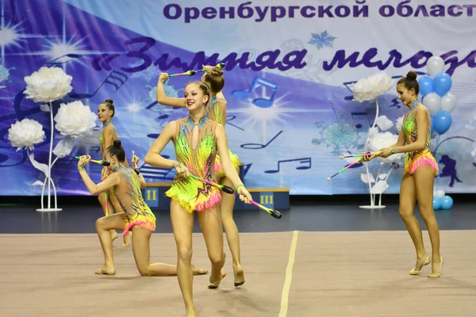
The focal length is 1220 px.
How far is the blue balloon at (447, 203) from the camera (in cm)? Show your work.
Opposite edges: (446, 195), (446, 209)
True size ≈ 19.6 cm
Size in the image = 209 − 195 = 14 px
Distance from the camera = focal length × true size ÷ size in the image = 1220 × 19.6 ÷ 14 = 1708.0 cm
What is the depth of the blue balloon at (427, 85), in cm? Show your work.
Opposite edges: (423, 75), (426, 94)
True size ≈ 25.7 cm
Size in the image = √((426 − 423)² + (94 − 75)²) = 19 px
Distance from the camera = focal length × true size ÷ size in the image = 1220 × 25.7 ÷ 19 = 1650.2 cm
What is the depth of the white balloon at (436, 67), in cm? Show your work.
Opposite edges: (434, 55), (434, 77)
True size ≈ 29.0 cm
Size in the image = 77 − 55 = 22 px
Distance from the camera = focal length × true size ÷ size in the image = 1220 × 29.0 ÷ 22 = 1608.2 cm
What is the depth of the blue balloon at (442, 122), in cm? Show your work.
Opposite edges: (441, 110), (441, 134)
True size ≈ 31.9 cm
Size in the image = 134 − 110 = 24 px
Distance from the camera = focal length × true size ÷ size in the image = 1220 × 31.9 ÷ 24 = 1621.6 cm
